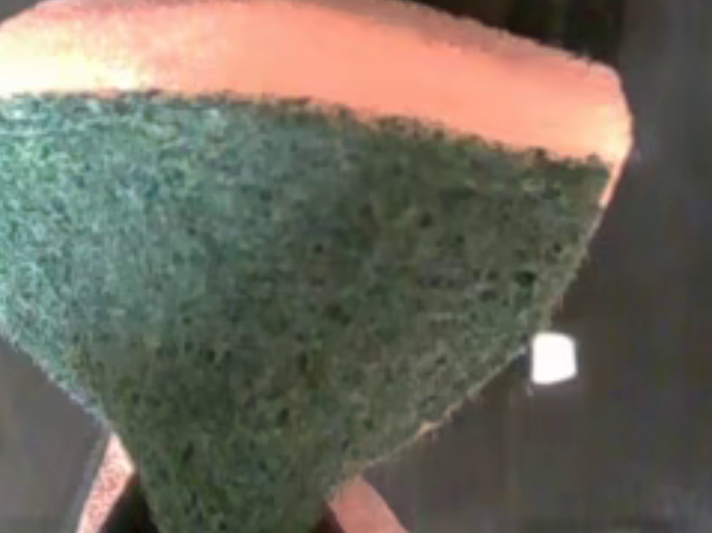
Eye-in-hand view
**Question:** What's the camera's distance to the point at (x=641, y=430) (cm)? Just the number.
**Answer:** 14.0

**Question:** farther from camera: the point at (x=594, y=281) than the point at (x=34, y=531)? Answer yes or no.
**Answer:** no

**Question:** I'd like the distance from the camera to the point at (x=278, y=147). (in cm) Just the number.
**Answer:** 6.8

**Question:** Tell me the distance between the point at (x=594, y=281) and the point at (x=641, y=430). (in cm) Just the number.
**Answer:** 2.4

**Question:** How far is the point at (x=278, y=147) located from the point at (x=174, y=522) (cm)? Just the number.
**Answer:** 3.2

